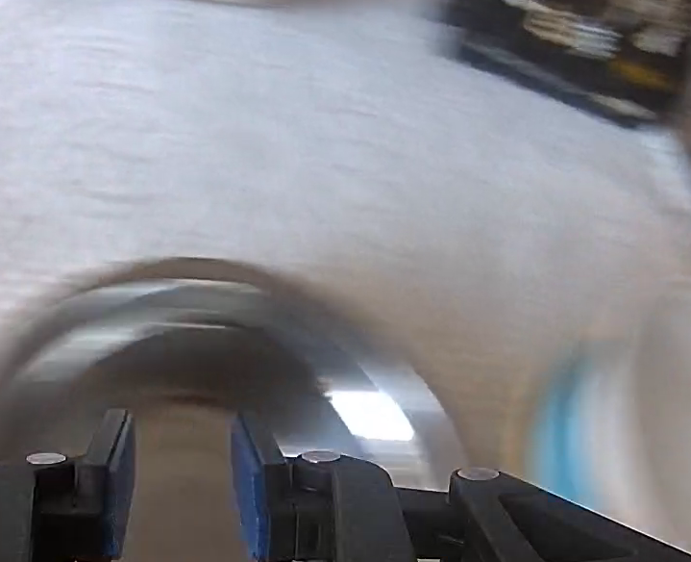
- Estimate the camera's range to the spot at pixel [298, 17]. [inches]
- About 18.9 in
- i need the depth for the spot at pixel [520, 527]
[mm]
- About 91 mm
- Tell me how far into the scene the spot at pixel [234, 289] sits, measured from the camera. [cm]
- About 23.9 cm
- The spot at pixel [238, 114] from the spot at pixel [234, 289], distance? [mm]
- About 185 mm
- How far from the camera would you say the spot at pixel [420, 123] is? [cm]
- About 47.0 cm
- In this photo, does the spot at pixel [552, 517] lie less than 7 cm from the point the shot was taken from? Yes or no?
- No
